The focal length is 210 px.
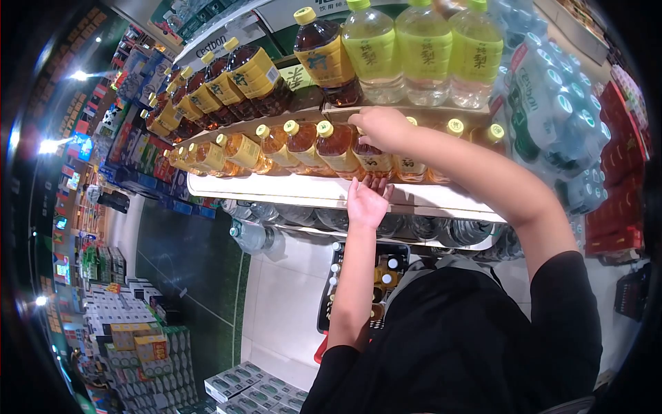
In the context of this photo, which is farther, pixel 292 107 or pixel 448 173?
pixel 292 107

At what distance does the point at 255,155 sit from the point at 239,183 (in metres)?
0.188

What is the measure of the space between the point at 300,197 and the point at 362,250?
29.4 centimetres

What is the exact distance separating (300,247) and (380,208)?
1.324 meters

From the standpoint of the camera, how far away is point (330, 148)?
430 millimetres

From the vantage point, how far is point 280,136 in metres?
0.487

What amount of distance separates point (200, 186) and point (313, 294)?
3.798ft

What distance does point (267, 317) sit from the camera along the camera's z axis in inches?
65.02

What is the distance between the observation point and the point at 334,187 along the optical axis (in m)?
0.604

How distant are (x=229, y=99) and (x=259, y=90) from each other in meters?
0.093

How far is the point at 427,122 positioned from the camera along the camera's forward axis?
1.252 ft

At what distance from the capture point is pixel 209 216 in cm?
192.8

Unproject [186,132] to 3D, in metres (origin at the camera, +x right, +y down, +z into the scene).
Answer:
(-0.524, -0.271, 0.572)

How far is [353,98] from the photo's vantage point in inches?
14.98

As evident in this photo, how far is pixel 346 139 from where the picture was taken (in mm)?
426

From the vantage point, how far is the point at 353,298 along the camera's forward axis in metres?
0.399

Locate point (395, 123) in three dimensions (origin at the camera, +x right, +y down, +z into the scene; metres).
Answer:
(0.089, -0.128, 0.290)

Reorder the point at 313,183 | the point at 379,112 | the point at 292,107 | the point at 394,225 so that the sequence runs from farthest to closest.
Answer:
the point at 394,225
the point at 313,183
the point at 292,107
the point at 379,112

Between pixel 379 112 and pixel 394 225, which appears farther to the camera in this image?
pixel 394 225

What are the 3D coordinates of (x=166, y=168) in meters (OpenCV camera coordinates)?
(-1.634, -0.398, 1.539)

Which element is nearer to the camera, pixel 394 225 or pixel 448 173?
pixel 448 173

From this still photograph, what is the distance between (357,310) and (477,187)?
1.033 feet

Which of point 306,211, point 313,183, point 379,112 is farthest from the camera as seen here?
point 306,211
